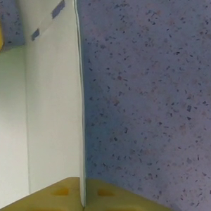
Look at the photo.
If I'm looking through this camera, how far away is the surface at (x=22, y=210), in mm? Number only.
70
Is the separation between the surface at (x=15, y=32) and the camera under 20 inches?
Yes
